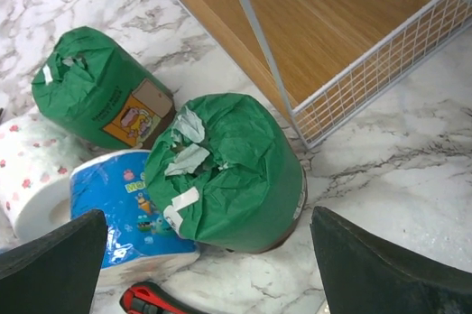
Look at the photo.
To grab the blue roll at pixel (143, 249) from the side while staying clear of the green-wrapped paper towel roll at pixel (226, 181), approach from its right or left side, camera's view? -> left
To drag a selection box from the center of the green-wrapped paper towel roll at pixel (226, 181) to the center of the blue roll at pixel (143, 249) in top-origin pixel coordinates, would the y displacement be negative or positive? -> positive
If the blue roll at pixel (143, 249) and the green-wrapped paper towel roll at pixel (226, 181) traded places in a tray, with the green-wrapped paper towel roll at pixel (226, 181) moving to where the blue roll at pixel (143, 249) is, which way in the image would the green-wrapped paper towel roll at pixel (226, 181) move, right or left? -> left
